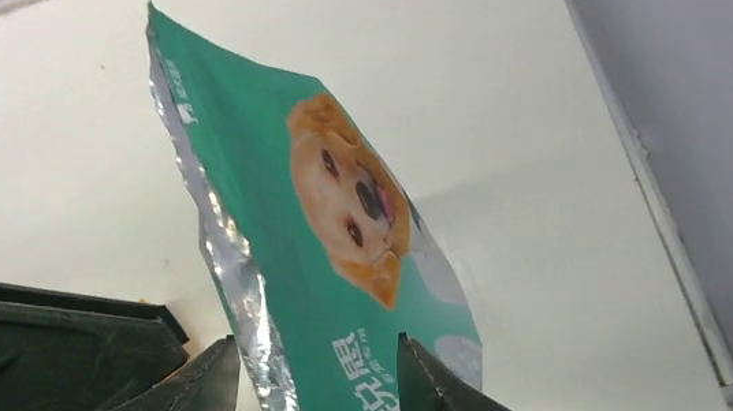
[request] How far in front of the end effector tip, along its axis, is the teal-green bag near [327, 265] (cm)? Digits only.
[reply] 7.6
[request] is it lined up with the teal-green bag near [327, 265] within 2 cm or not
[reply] No.
